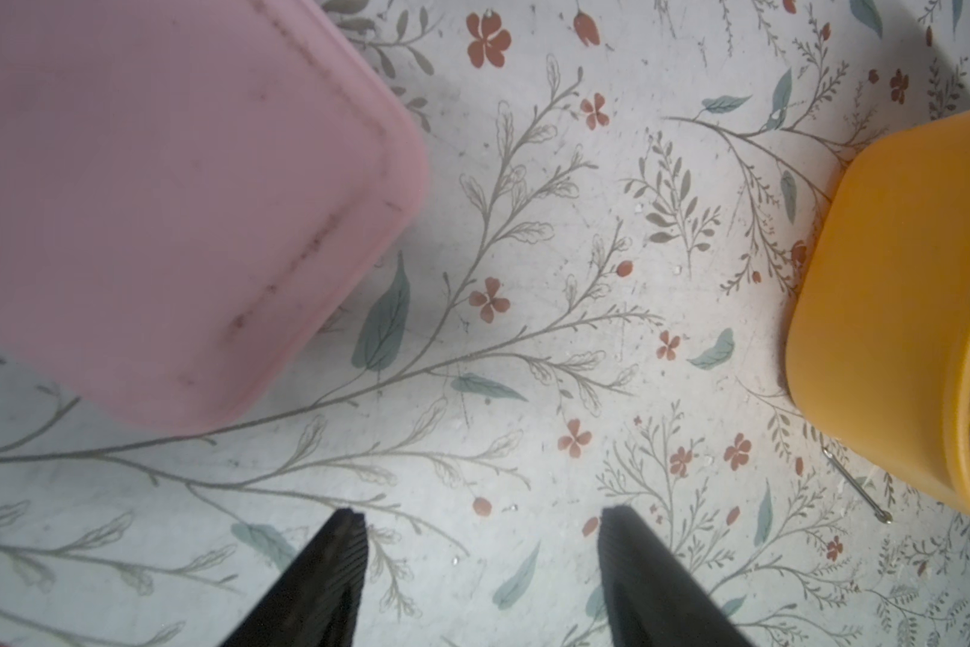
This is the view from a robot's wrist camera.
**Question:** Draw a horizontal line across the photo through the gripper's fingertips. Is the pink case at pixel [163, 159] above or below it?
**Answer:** In the photo, the pink case at pixel [163, 159] is above the gripper's fingertips.

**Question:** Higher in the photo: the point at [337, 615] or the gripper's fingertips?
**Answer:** The gripper's fingertips are higher in the photo.

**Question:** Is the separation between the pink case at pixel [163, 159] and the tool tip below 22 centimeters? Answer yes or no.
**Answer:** Yes.

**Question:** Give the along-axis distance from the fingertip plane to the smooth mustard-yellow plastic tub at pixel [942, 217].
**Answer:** Roughly 8.2 centimeters ahead of the tips.

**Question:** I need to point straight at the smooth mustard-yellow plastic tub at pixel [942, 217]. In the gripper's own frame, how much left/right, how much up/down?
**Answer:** Move the gripper 17.0 centimeters right and 4.6 centimeters up.

